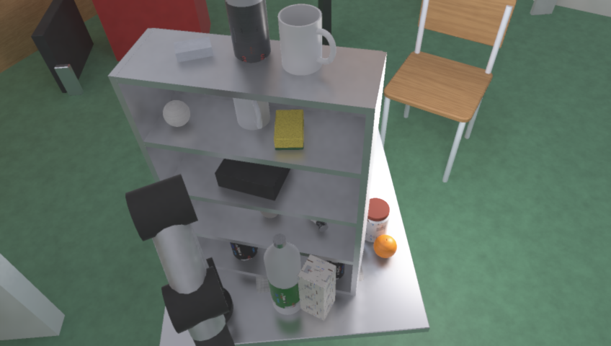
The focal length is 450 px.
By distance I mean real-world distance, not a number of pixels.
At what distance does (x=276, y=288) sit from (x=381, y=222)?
14.49 inches

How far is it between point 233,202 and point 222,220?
0.192m

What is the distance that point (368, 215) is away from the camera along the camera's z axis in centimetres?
128.6

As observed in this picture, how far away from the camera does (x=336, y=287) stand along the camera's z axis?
1.262 m

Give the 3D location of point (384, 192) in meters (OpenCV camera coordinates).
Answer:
(0.263, 0.066, 1.497)

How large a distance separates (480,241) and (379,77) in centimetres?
161.6

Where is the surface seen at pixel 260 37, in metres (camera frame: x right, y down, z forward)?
(-0.080, -0.242, 0.800)

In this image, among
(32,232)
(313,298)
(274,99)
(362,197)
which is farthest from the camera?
(32,232)

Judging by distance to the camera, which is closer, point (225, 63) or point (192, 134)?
point (225, 63)

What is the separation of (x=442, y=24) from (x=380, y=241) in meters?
1.403

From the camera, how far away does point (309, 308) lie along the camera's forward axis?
47.31 inches

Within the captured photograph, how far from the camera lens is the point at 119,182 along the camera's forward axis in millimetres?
2493

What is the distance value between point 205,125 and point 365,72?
37.6 centimetres

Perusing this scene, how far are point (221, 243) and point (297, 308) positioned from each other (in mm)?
319

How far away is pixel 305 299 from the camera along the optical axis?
1.175 m

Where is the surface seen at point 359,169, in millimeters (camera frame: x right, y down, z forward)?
(107, -8, 880)

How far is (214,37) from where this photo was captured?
2.959 feet

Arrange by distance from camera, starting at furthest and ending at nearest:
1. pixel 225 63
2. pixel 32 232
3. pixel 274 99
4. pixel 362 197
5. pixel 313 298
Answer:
pixel 32 232 → pixel 313 298 → pixel 362 197 → pixel 225 63 → pixel 274 99

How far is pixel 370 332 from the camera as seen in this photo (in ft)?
3.906

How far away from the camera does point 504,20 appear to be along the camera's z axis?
2053 millimetres

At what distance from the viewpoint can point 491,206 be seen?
229.3 centimetres

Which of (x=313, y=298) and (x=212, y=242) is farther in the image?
(x=212, y=242)
